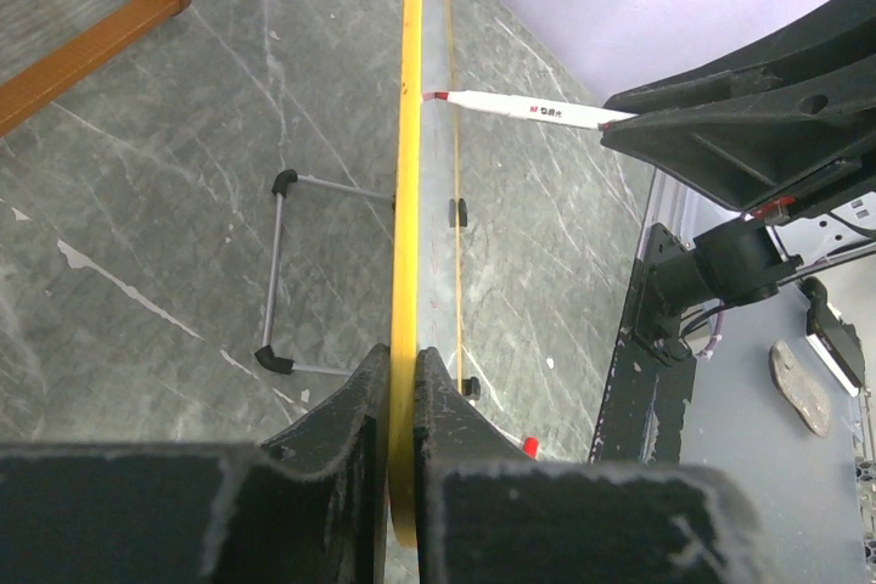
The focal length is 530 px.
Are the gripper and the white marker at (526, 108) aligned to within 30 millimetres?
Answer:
Nope
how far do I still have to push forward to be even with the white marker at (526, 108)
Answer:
135 millimetres
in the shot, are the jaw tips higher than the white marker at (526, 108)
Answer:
Nope
